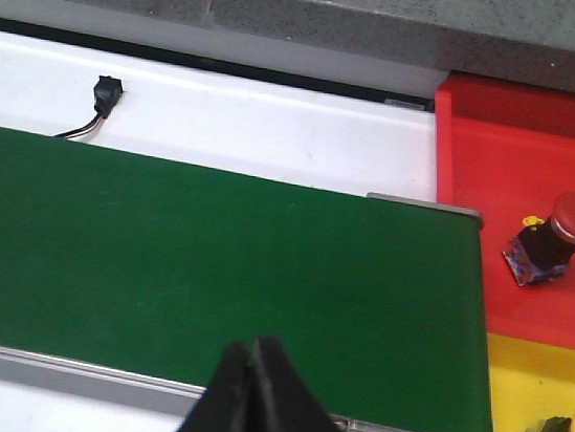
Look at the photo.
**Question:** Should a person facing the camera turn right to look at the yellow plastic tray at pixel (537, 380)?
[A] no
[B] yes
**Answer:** A

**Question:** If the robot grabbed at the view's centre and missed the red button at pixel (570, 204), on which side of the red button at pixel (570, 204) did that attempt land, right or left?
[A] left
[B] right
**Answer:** A

